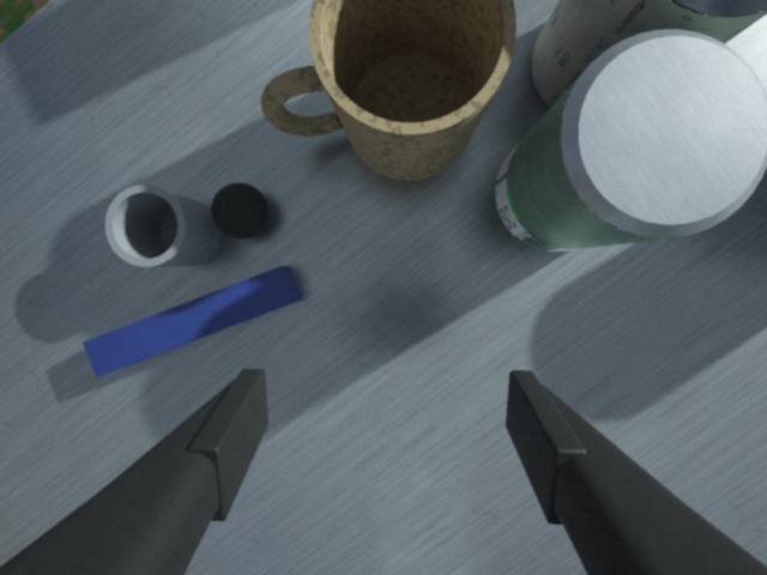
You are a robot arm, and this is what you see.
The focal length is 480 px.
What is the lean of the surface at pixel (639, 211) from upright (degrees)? 89°
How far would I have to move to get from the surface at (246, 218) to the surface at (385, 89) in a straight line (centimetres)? 11 centimeters
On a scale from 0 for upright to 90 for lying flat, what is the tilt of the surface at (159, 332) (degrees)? 90°
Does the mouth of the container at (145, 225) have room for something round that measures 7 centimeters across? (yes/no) no
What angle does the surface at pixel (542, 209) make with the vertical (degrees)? 0°
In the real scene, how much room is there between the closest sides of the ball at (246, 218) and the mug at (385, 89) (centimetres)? 4 centimeters
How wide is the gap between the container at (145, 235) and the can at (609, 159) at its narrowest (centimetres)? 16 centimeters
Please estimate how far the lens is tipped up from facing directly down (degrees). 3°
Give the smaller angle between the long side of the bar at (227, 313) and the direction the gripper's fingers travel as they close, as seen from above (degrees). 21°
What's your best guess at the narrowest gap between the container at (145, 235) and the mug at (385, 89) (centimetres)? 6 centimeters
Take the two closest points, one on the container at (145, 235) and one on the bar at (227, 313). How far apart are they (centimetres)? 2 centimeters
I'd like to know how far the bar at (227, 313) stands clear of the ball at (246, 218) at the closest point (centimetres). 2 centimeters
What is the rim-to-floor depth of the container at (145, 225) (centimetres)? 4 centimeters
